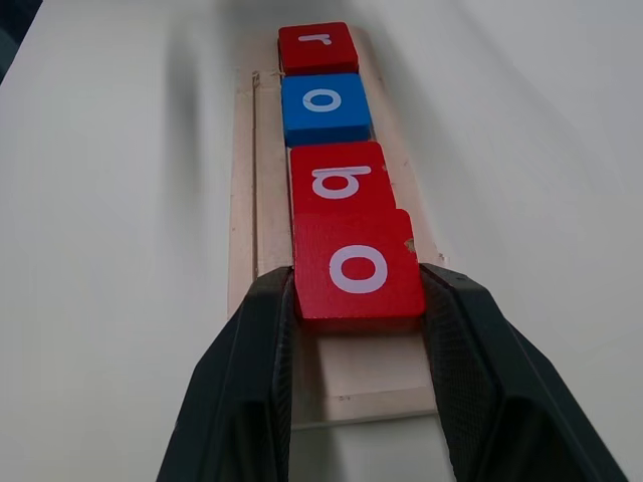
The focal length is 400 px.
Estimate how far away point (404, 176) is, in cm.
14.0
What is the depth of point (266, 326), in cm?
7.0
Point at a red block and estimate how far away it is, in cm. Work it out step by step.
Location: (319, 47)
Endpoints: (280, 51), (354, 46)
Size in pixels = sqrt((354 - 280)**2 + (51 - 46)**2) = 74 px
Real size ~ 3.1 cm
Depth = focal length * real size / size in pixels = 400 * 3.1 / 74 = 16.8 cm
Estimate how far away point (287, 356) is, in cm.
7.1
